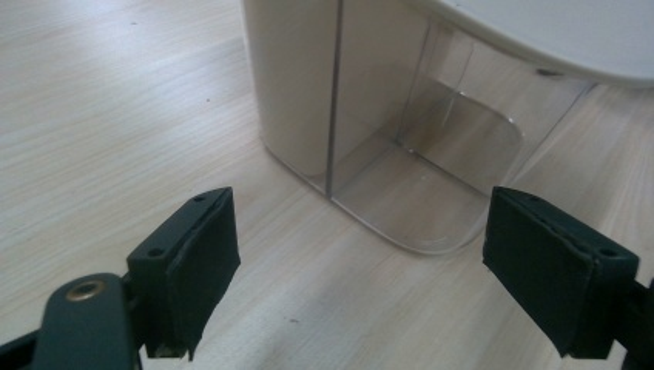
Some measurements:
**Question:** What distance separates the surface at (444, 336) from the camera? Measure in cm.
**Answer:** Roughly 14.6cm.

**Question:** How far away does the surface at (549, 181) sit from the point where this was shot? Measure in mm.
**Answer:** It's 210mm away.

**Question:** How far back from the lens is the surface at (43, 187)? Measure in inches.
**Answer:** It's about 7.2in away.

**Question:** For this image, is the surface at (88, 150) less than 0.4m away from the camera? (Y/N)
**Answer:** Y

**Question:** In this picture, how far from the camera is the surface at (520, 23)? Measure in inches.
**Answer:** 3.2in from the camera.

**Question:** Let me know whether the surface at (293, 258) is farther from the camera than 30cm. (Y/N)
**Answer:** N

